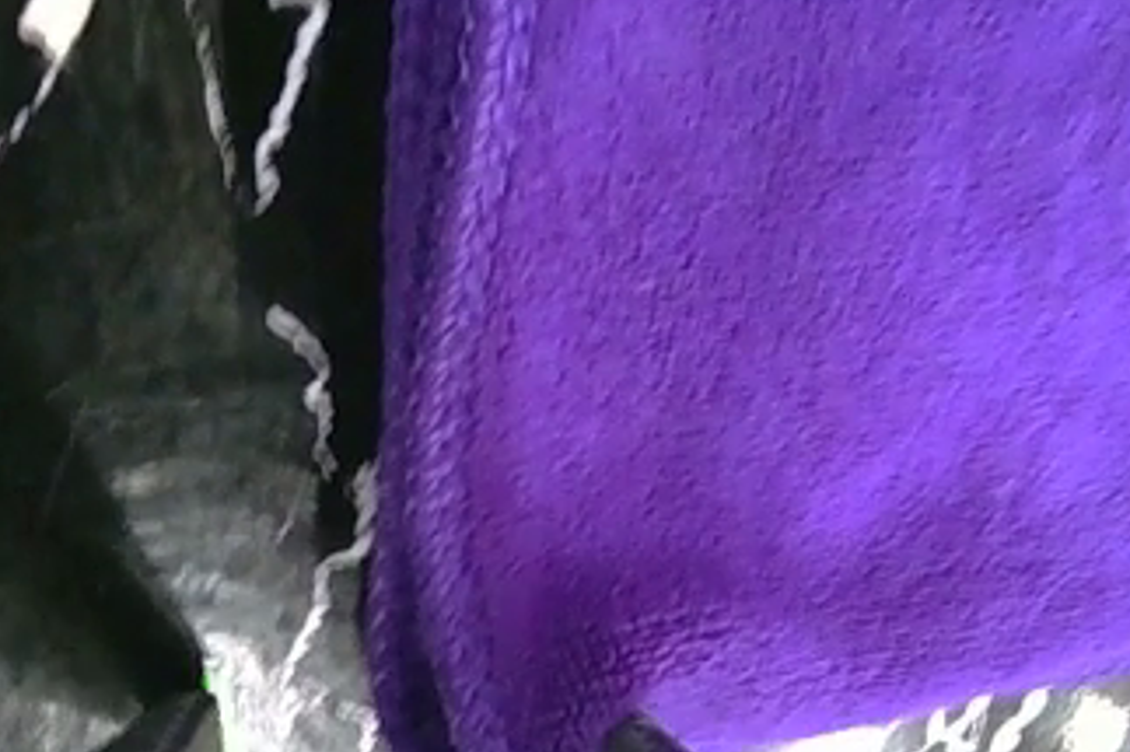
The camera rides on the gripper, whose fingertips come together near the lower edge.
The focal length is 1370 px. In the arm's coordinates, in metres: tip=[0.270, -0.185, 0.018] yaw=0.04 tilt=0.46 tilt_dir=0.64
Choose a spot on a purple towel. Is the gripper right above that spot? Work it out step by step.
Purple towel: at (960, 131)
Spot straight below the gripper: (393, 738)
Offset right in the picture ≈ 0.053 m
Offset up in the picture ≈ 0.063 m
Picture right, in the arm's axes = (cos(yaw), sin(yaw)) = (cos(0.04), sin(0.04)) = (0.999, 0.040)
Picture up, in the arm's axes = (-sin(yaw), cos(yaw)) = (-0.040, 0.999)
Move = offset right × picture right + offset up × picture up = 0.053 × (0.999, 0.040) + 0.063 × (-0.040, 0.999) = (0.050, 0.065) m
Target = tip + move = (0.270, -0.185) + (0.050, 0.065) = (0.320, -0.120) m
Distance to move = √(0.050² + 0.065²) = 0.082 m
Lined up (within 0.02 m)? 0.082 ≥ 0.02, so no
